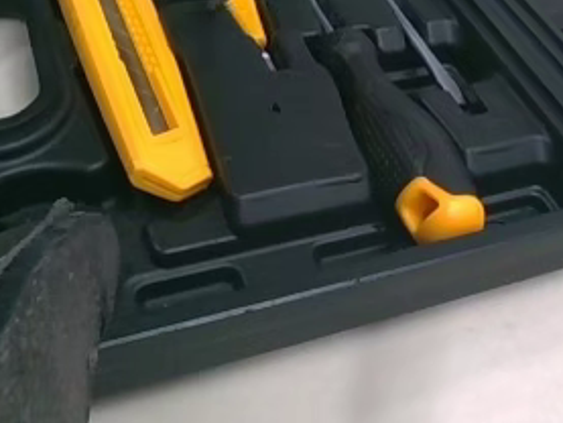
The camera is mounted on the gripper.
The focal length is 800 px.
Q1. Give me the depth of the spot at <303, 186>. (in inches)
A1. 8.4 inches.

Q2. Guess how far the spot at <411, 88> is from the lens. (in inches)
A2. 10.3 inches.

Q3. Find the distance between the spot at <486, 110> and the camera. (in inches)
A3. 9.6 inches.

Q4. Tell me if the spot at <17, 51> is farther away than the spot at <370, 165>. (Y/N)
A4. Y.

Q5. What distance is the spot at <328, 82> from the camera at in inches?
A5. 9.5 inches.

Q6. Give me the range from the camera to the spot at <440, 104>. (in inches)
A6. 9.5 inches.

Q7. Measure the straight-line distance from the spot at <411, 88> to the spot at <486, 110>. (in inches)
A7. 1.2 inches.

